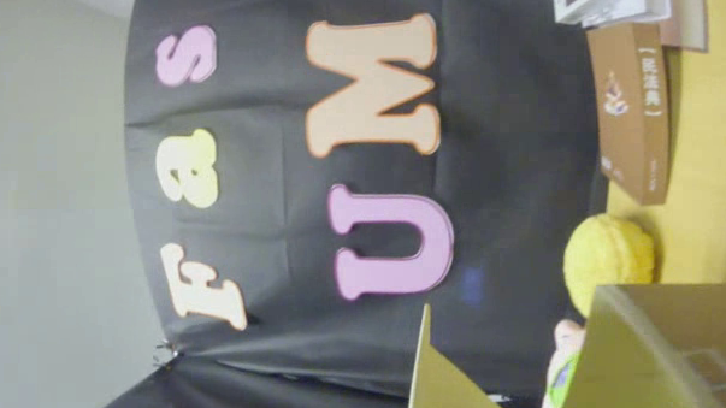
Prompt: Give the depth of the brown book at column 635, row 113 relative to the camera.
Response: Around 412mm.

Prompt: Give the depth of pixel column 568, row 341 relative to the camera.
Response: Around 520mm.

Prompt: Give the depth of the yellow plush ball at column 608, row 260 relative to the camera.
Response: Around 431mm.

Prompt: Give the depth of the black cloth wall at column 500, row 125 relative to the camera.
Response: Around 825mm.

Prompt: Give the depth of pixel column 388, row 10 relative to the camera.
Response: Around 820mm.

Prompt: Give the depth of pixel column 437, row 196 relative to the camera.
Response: Around 902mm.

